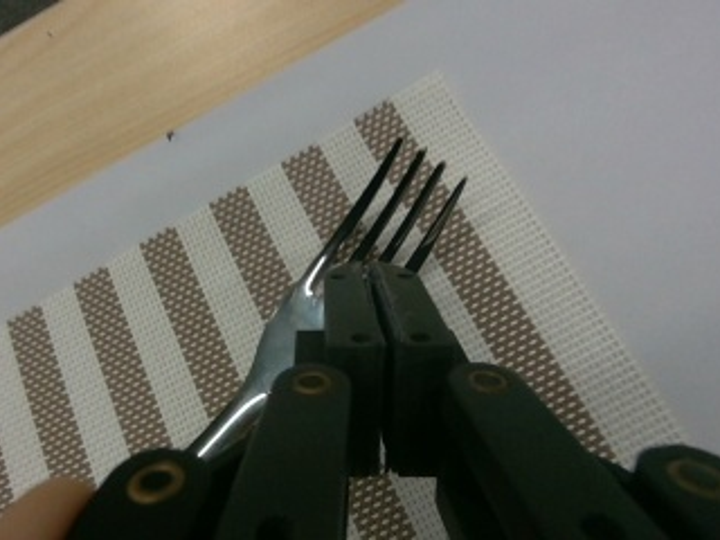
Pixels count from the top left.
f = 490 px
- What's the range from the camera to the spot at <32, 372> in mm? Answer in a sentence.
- Its depth is about 138 mm.
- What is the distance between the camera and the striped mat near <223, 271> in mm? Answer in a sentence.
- It's about 140 mm away.
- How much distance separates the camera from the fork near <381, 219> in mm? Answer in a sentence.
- It's about 136 mm away.
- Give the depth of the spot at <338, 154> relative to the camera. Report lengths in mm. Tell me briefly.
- Roughly 146 mm.
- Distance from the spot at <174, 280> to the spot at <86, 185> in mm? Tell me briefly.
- ~47 mm
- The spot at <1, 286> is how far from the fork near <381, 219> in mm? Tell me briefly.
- About 121 mm.
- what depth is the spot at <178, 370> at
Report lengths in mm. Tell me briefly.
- Depth: 134 mm.
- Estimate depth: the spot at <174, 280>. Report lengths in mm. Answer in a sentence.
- The spot at <174, 280> sits about 141 mm away.
